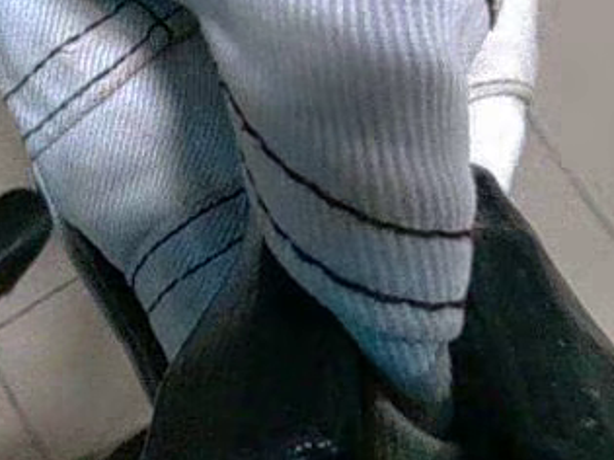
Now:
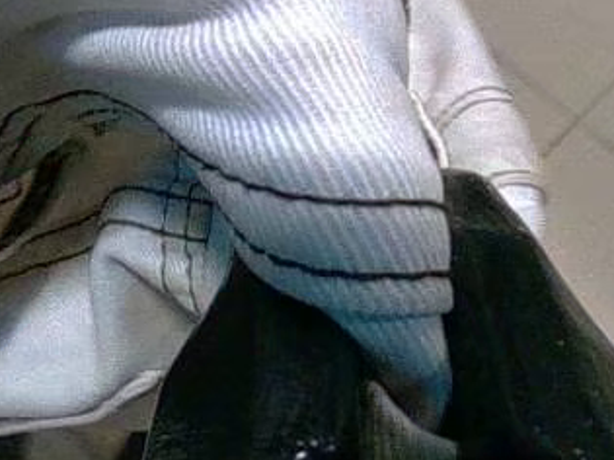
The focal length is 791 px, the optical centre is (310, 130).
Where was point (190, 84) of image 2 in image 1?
moved
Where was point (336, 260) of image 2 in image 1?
moved
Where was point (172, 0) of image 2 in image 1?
moved
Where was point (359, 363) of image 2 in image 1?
on the gripper
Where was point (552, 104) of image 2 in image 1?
hidden
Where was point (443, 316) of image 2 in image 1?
on the gripper
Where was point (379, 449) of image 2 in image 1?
on the gripper
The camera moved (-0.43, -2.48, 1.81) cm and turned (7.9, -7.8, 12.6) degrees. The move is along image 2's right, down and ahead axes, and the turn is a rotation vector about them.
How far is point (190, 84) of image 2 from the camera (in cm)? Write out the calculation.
Match in image 1: it moved, so can't triangulate
Estimated depth ≈ 6.2 cm
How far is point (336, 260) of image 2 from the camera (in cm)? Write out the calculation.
Match in image 1: it moved, so can't triangulate
Estimated depth ≈ 6.0 cm
